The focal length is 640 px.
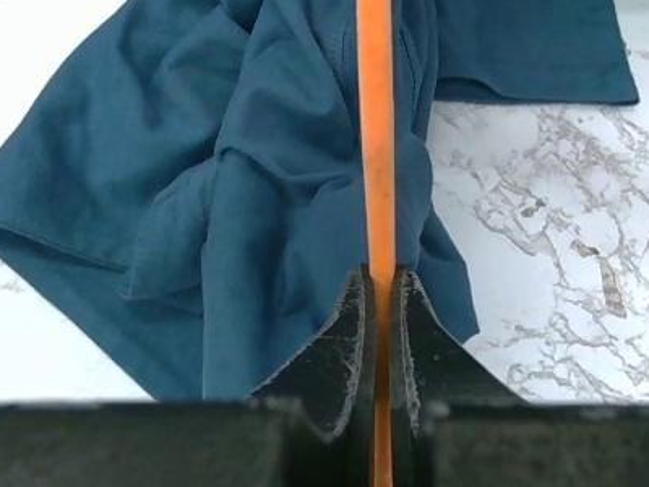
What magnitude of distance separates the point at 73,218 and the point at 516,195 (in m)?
0.18

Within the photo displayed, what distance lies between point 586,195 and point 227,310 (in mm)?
176

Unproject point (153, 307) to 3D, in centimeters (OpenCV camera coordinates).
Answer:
(-5.9, 2.2, 23.0)

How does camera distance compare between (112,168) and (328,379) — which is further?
(112,168)

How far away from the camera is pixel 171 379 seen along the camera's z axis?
0.23 m

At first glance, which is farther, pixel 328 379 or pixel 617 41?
pixel 617 41

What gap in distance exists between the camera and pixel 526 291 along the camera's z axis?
264mm

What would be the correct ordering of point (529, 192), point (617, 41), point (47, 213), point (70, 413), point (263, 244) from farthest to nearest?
point (617, 41), point (529, 192), point (47, 213), point (263, 244), point (70, 413)

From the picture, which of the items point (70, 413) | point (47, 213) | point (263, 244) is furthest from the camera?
point (47, 213)

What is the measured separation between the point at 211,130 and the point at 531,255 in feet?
0.47

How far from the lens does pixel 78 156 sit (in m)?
0.23

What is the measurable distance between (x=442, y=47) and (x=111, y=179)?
0.15 metres

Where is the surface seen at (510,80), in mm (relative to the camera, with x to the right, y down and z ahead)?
(87, -76, 286)

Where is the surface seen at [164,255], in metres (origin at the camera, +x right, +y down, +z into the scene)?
(-0.052, 0.004, 0.215)

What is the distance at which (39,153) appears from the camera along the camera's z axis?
0.738 feet

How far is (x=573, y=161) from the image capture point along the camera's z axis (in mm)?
284

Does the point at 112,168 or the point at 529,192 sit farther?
the point at 529,192

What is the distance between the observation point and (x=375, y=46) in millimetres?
109

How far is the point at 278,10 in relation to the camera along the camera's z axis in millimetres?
208

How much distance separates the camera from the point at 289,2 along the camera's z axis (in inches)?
7.92

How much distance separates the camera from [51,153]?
226 mm

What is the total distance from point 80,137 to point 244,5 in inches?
2.93

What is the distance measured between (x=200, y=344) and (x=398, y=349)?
0.463ft
